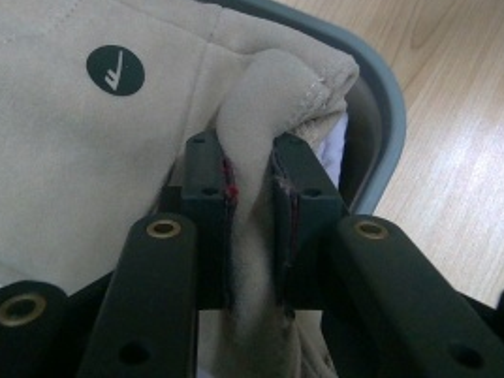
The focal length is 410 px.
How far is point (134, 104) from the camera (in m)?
0.154
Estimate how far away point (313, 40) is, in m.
0.137
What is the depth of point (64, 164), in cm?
14.8
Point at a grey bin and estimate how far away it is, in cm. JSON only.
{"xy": [378, 119], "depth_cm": 12.9}
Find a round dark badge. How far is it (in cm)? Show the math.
Position in the image: (115, 68)
Endpoints: (99, 86), (132, 53)
Span in the image = sqrt((132 - 99)^2 + (86 - 53)^2) = 47 px
True span: about 1.9 cm
Distance = focal length * true span / span in the image = 410 * 1.9 / 47 = 16.6 cm
